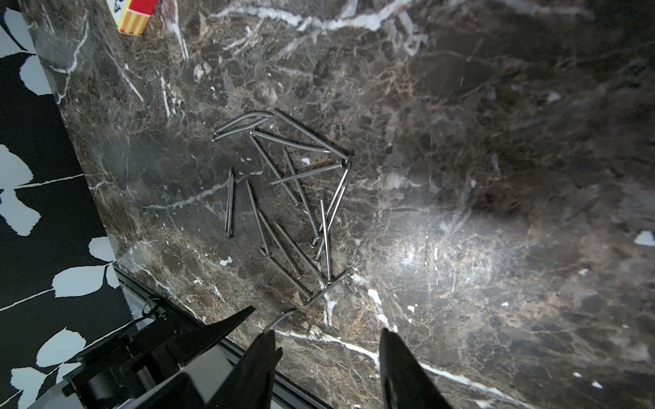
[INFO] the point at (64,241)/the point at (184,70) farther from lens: the point at (64,241)
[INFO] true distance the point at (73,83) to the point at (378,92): 0.525 metres
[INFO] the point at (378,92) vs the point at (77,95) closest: the point at (378,92)
